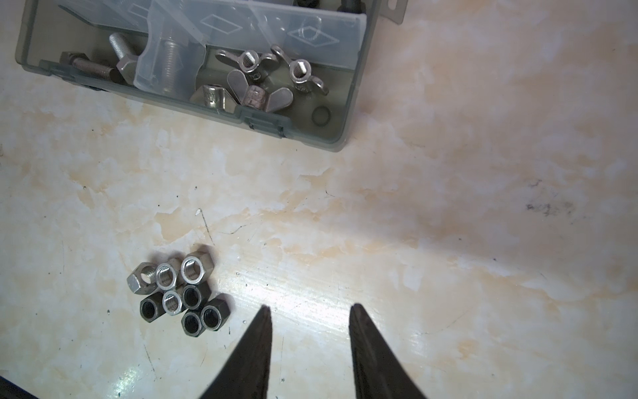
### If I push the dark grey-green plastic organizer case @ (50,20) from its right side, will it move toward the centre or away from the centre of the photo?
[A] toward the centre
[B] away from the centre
B

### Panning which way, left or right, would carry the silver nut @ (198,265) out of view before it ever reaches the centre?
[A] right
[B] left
A

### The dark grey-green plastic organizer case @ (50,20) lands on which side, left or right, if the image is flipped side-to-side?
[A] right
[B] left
A

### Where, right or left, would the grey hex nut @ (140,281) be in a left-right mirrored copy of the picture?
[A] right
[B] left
A

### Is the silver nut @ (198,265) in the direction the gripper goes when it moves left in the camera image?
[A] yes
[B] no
A

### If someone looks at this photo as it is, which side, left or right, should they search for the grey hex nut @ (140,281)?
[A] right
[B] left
B

